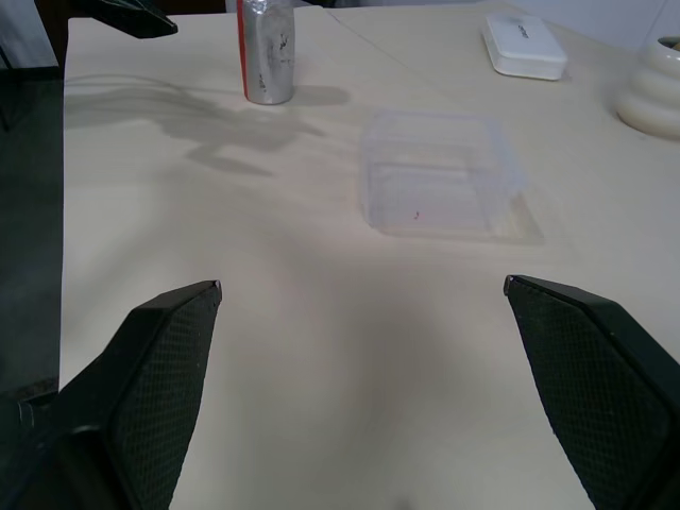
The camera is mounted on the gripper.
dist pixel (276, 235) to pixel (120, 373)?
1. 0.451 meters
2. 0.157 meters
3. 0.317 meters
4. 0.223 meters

4. 0.223 meters

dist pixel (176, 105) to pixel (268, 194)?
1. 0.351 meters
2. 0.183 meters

2. 0.183 meters

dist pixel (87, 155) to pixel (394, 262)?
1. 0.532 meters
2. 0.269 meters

2. 0.269 meters

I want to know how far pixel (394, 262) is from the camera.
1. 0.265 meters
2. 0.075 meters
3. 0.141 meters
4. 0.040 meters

1. 0.265 meters

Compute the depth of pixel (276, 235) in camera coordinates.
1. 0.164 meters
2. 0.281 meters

2. 0.281 meters

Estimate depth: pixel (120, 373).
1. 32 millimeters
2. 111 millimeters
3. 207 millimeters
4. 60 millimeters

4. 60 millimeters

